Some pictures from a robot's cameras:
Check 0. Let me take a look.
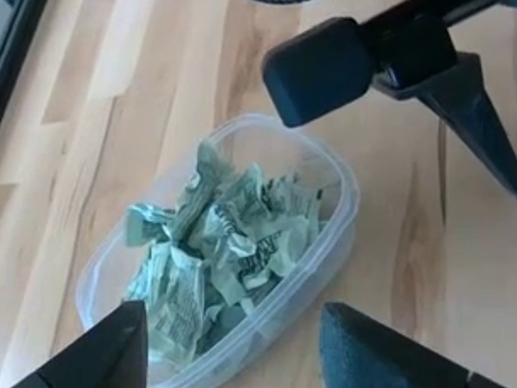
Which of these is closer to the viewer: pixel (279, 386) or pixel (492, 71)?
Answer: Of pixel (279, 386) and pixel (492, 71), nearest the camera position is pixel (279, 386).
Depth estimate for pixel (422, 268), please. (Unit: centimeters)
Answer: The estimated depth of pixel (422, 268) from the camera is 26.4 centimeters.
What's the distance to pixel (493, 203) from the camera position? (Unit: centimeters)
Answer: Relative to the camera, pixel (493, 203) sits at a depth of 26.6 centimeters.
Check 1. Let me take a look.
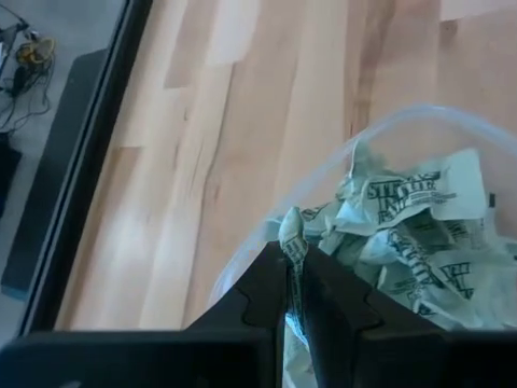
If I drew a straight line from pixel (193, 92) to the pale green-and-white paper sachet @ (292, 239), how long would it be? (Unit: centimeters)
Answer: The distance of pixel (193, 92) from the pale green-and-white paper sachet @ (292, 239) is about 21.5 centimeters.
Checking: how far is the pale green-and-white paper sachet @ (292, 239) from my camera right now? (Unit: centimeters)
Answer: From the lens, the pale green-and-white paper sachet @ (292, 239) is about 10.2 centimeters away.
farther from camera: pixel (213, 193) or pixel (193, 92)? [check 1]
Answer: Of pixel (213, 193) and pixel (193, 92), the more remote from the camera is pixel (193, 92).
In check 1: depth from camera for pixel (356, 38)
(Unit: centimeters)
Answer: Looking through the camera, pixel (356, 38) is about 22.2 centimeters away.
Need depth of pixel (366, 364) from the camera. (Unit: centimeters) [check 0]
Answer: The camera is separated from pixel (366, 364) by 8.6 centimeters.
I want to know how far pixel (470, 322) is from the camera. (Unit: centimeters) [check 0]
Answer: The camera's distance to pixel (470, 322) comes out to 24.5 centimeters.
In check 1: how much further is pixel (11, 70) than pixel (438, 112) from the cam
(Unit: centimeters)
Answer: With pixel (438, 112) set to zero depth, pixel (11, 70) sits at 228.7 centimeters.
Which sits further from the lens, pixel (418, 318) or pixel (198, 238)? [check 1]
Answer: Depth comparison of pixel (198, 238) and pixel (418, 318): the farther is pixel (198, 238).
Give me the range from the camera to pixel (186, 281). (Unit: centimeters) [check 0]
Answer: Pixel (186, 281) is at a depth of 25.6 centimeters.
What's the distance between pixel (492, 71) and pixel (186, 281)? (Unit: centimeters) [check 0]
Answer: The actual distance between pixel (492, 71) and pixel (186, 281) is close to 18.9 centimeters.
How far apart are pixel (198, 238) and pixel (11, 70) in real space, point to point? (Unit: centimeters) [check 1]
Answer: Pixel (11, 70) lies at a distance from pixel (198, 238) of about 295.2 centimeters.
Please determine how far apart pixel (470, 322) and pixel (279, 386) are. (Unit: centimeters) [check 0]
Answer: The distance of pixel (470, 322) from pixel (279, 386) is about 8.9 centimeters.
